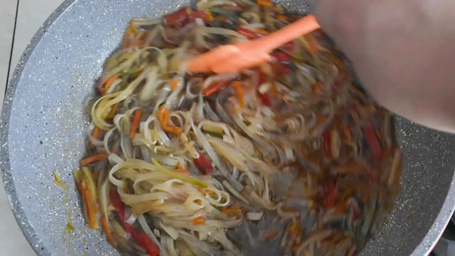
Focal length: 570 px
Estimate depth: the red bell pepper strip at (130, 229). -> Measured from the camera, the red bell pepper strip at (130, 229) is 39.8 centimeters away.
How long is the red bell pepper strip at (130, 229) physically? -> The real-world length of the red bell pepper strip at (130, 229) comes to approximately 5.5 centimeters.
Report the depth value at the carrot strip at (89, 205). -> The camera's distance to the carrot strip at (89, 205) comes out to 39.0 centimeters.
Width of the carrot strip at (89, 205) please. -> Side to side, the width of the carrot strip at (89, 205) is about 0.6 centimeters.
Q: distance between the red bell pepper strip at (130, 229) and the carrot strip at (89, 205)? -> Straight-line distance, the red bell pepper strip at (130, 229) to the carrot strip at (89, 205): 3.3 centimeters.
